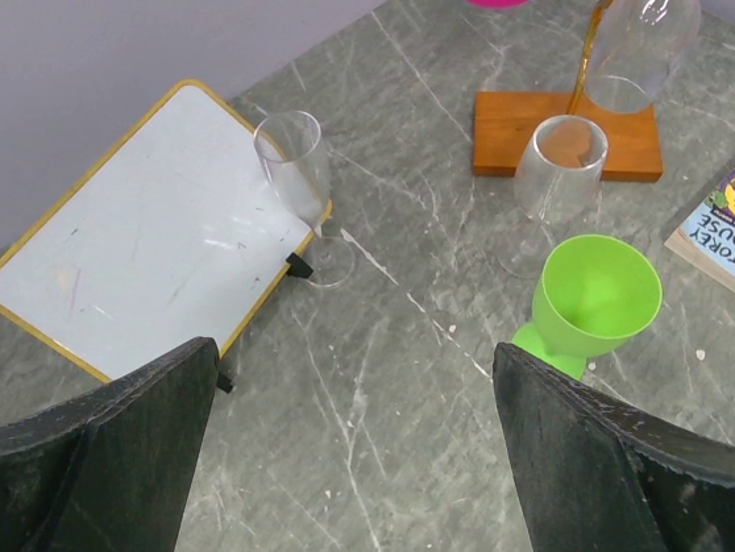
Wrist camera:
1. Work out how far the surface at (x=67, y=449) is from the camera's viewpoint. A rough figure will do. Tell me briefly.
Depth: 8 centimeters.
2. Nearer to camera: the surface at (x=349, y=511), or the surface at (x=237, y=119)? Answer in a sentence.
That would be the surface at (x=349, y=511).
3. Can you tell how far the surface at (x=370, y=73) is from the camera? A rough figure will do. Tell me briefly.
72 centimeters from the camera.
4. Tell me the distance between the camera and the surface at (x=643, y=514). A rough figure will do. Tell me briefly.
Around 7 centimeters.
